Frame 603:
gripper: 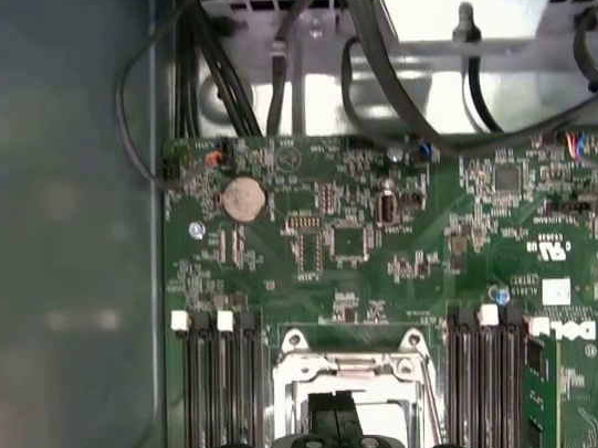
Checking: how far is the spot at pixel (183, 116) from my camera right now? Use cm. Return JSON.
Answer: {"estimate_cm": 22.6}
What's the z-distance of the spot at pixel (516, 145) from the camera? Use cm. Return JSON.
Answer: {"estimate_cm": 20.2}
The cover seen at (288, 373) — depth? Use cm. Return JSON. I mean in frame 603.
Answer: {"estimate_cm": 20.4}
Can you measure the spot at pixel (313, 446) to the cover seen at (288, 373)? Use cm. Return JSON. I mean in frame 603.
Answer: {"estimate_cm": 9.7}
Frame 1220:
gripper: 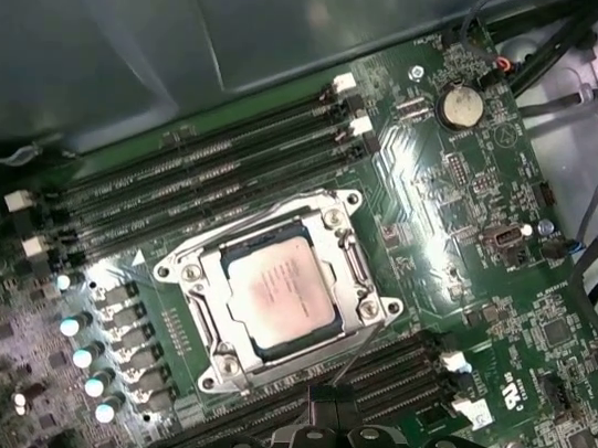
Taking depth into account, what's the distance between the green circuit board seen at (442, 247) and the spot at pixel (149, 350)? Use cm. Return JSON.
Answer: {"estimate_cm": 14.5}
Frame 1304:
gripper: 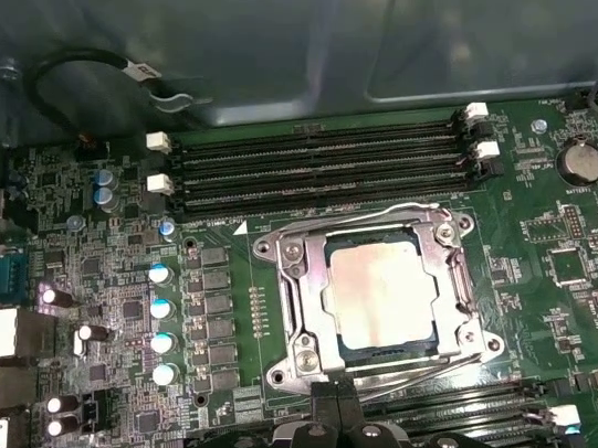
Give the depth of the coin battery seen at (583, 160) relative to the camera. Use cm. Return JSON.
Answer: {"estimate_cm": 21.0}
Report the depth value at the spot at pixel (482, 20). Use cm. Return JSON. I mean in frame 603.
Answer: {"estimate_cm": 12.3}
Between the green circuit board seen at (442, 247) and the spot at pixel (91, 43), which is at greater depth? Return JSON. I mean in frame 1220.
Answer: {"estimate": "green circuit board seen at (442, 247)"}
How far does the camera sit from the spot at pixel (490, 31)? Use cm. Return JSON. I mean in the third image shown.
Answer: {"estimate_cm": 17.6}
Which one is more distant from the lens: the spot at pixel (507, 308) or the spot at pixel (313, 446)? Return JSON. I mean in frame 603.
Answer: {"estimate": "spot at pixel (507, 308)"}
